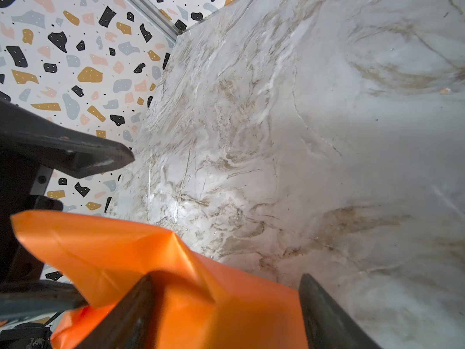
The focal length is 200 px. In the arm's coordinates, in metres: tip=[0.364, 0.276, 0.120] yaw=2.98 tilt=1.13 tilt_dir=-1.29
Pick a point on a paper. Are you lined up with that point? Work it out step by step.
Paper: at (224, 317)
Where the gripper would land if lowered straight down: (228, 284)
Offset right in the picture ≈ 0.012 m (as if seen from straight overhead; perspective puts the point's pixel left of the landing spot)
Offset up in the picture ≈ -0.010 m
Picture right, in the arm's axes = (cos(yaw), sin(yaw)) = (cos(2.98), sin(2.98)) = (-0.987, 0.161)
Picture up, in the arm's axes = (-sin(yaw), cos(yaw)) = (-0.161, -0.987)
Move = offset right · picture right + offset up · picture up = 0.012 · (-0.987, 0.161) + (-0.010) · (-0.161, -0.987) = (-0.010, 0.012) m
Target = tip + move = (0.364, 0.276) + (-0.010, 0.012) = (0.354, 0.288) m
Distance to move = √((-0.010)² + 0.012²) = 0.016 m
Lined up (within 0.02 m)? 0.016 < 0.02, so yes
